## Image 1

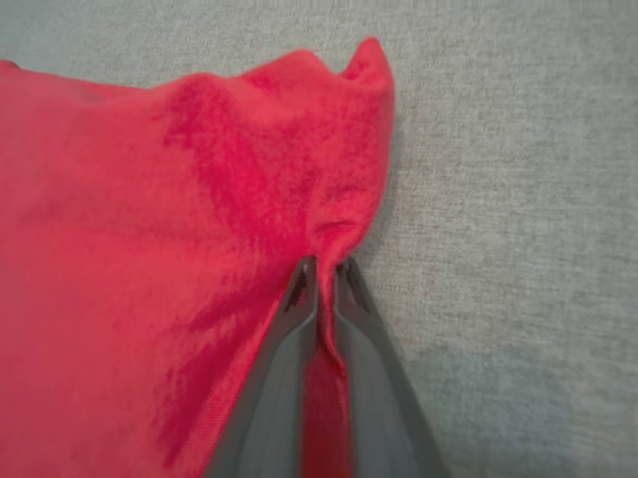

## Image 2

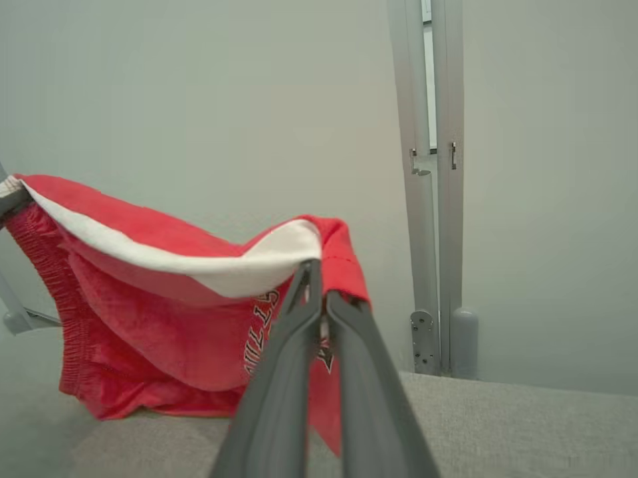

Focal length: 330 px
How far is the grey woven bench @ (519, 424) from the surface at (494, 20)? 40.0 centimeters
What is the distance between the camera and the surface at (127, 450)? 25.4 centimeters
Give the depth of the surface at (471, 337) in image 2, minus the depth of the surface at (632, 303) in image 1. 45.4 centimeters
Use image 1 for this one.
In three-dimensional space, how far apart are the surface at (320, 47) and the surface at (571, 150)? 9.5 centimeters
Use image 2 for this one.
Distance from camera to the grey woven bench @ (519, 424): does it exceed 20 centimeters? yes
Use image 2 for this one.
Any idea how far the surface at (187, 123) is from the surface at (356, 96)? 29.1 centimeters
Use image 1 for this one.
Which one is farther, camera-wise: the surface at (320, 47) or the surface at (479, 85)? the surface at (320, 47)
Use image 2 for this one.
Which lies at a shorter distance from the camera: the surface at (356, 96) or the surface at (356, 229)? the surface at (356, 96)
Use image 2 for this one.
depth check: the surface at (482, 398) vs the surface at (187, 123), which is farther the surface at (187, 123)
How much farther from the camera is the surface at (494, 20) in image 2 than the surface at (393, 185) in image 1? 25.5 centimeters
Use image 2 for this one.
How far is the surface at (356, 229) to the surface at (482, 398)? 30.1 centimeters
